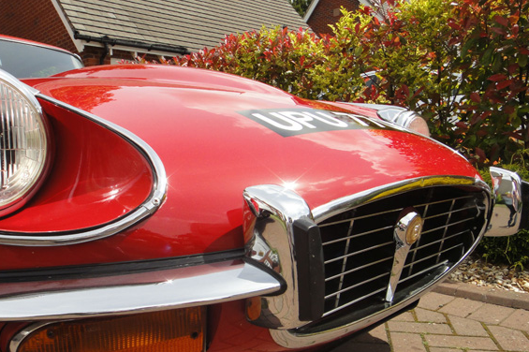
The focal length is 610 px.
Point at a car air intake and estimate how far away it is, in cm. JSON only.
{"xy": [377, 249], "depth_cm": 97.7}
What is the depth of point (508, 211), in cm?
118.3
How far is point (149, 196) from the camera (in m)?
0.81
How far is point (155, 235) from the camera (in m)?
0.79
